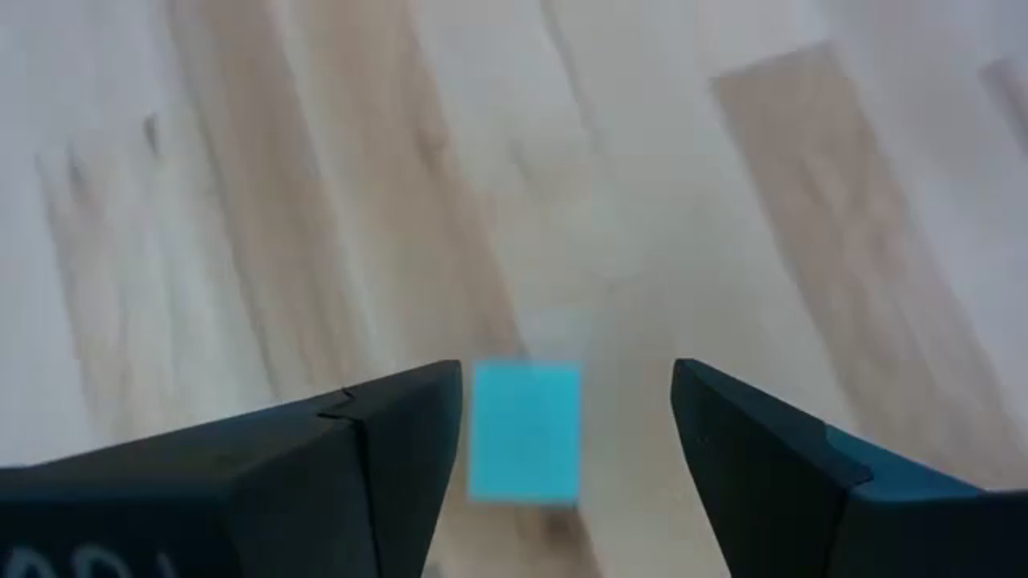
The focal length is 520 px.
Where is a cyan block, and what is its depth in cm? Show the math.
Pixel: (526, 415)
Opposite edges: (471, 432), (579, 432)
Apparent span = 579 - 471 = 108 px
Real span ~ 3.0 cm
Distance = focal length * real span / apparent span = 520 * 3.0 / 108 = 14.4 cm
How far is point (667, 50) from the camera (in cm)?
18.1
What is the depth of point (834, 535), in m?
0.059
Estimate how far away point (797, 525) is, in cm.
6.6
